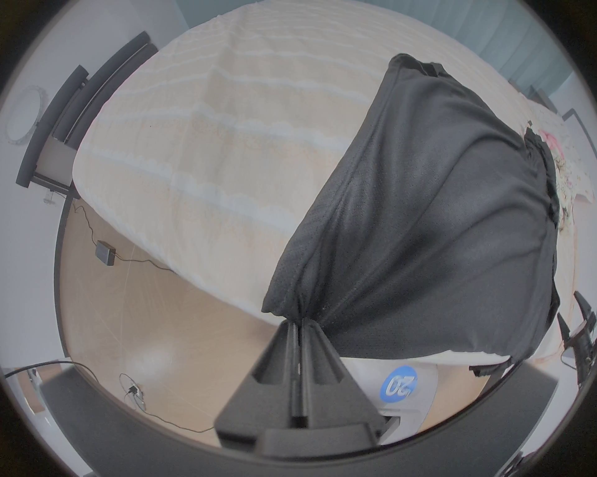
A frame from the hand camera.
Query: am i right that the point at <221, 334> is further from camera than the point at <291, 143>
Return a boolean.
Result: True
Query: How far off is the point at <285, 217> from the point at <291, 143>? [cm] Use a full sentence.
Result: The straight-line distance between the point at <291, 143> and the point at <285, 217> is 6.4 cm.
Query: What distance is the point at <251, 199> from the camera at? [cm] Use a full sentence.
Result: Measured from the camera, the point at <251, 199> is 11.7 cm away.
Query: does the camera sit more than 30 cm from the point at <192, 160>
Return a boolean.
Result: False
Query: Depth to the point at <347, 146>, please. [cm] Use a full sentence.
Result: The point at <347, 146> appears at a camera distance of 11.9 cm.
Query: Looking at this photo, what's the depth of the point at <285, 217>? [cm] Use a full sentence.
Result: The distance from the camera to the point at <285, 217> is 11.5 cm.
